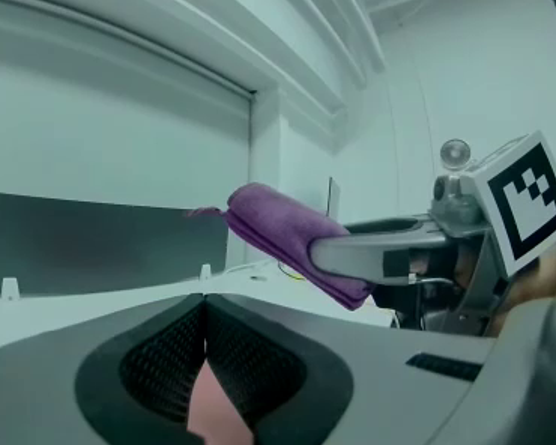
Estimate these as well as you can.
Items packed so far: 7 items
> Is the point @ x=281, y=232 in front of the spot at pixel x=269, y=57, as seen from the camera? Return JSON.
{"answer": true}
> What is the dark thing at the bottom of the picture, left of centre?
A pair of gripper fingers
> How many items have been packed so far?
7 items
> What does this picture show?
A close-up robot's-eye view shows dark gripper fingers at the bottom and another gripper on the right holding a purple, soft-looking item in a pale room.
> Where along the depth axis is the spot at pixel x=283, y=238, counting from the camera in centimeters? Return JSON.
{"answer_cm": 19.4}
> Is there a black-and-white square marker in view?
Yes, there is a black-and-white square marker.
